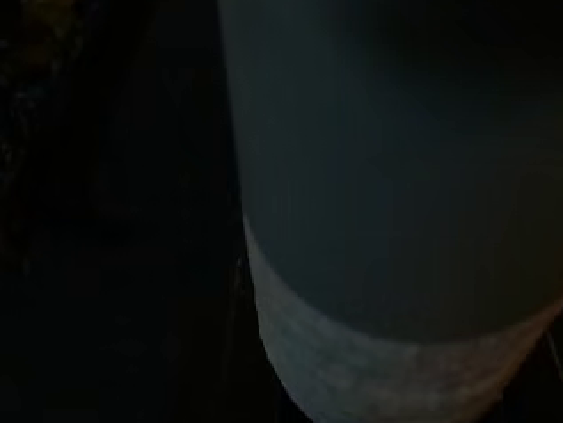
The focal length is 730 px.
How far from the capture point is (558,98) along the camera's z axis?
40 mm

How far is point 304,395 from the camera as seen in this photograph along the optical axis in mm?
65

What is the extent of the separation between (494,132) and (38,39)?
0.650 meters

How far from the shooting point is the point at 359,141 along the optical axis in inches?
1.75

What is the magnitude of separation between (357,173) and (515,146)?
0.033 ft

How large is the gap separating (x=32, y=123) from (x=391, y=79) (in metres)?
0.642

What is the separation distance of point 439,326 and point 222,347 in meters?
0.023

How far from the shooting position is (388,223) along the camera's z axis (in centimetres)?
4.8

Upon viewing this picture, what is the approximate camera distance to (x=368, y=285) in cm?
5.3

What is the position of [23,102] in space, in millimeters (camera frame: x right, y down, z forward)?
(-223, -96, 636)

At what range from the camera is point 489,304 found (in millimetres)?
53

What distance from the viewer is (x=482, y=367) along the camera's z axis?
0.058 meters

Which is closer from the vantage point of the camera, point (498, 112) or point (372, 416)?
point (498, 112)

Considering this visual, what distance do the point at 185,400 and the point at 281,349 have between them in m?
0.011

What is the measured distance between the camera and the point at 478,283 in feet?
0.169

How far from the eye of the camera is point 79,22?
2.083 feet

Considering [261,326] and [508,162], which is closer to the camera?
[508,162]

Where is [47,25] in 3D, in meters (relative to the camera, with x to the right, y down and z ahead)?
(-0.205, -0.163, 0.634)

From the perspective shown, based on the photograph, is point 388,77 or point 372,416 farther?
point 372,416

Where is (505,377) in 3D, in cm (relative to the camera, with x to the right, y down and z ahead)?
(1.9, 1.4, 6.2)
